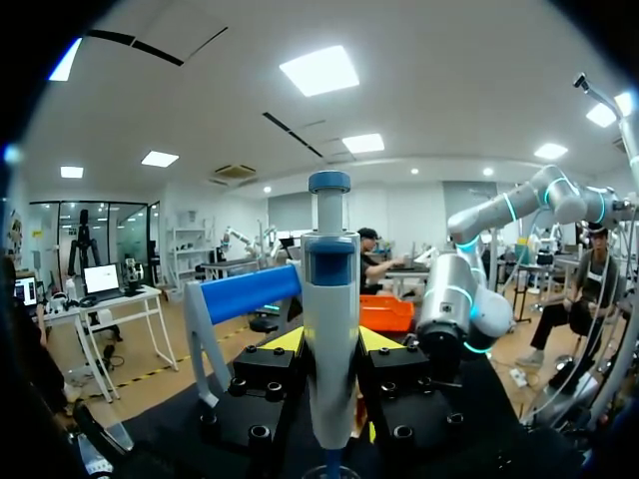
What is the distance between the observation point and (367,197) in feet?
17.793

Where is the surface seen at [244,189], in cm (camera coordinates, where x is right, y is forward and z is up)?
(-221.5, 500.9, 157.1)

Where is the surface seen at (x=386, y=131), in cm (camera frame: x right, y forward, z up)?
(83.8, 270.2, 175.2)

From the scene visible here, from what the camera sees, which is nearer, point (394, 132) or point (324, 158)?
point (394, 132)

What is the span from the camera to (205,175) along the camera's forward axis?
3.811 metres

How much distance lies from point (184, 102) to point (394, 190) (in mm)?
5023

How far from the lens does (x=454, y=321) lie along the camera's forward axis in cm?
27.5

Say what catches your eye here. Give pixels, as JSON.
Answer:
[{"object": "pipette", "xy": [331, 339]}]

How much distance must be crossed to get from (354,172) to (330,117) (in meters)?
2.207

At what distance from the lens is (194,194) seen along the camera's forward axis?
13.810 ft

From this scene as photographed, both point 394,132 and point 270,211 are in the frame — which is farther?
point 270,211

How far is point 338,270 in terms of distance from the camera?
0.278ft

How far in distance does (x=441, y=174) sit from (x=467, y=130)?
2069 mm

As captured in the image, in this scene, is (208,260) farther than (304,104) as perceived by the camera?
Yes

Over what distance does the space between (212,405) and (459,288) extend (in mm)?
524

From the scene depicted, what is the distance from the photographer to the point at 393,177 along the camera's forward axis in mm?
4819

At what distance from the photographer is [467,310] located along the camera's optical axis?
0.973 feet

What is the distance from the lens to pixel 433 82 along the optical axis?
146.3 centimetres
